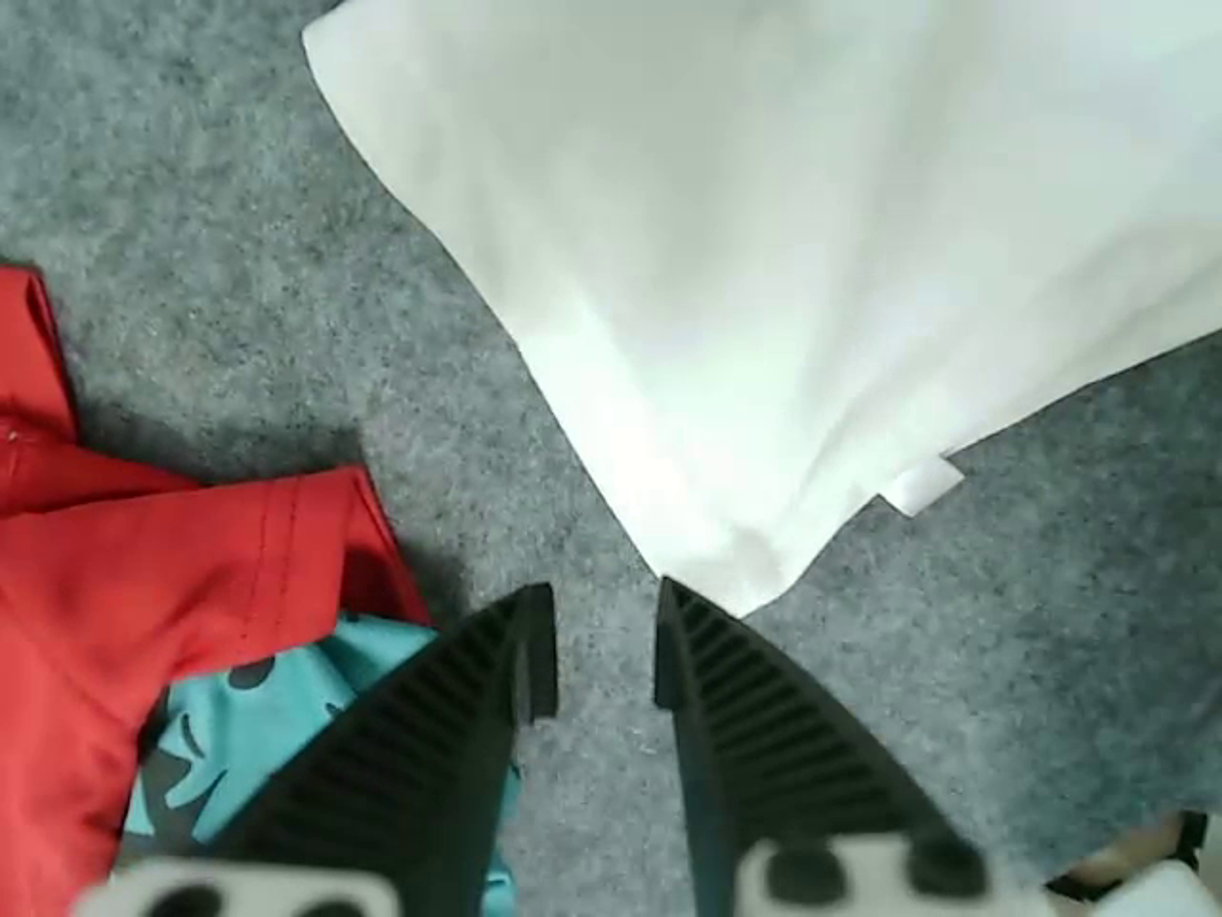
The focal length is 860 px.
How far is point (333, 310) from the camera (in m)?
0.176
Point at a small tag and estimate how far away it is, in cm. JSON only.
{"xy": [927, 482], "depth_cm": 19.1}
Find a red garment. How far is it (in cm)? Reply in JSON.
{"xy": [146, 577], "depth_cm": 16.2}
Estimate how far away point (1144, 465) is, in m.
0.189
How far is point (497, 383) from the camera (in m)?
0.182
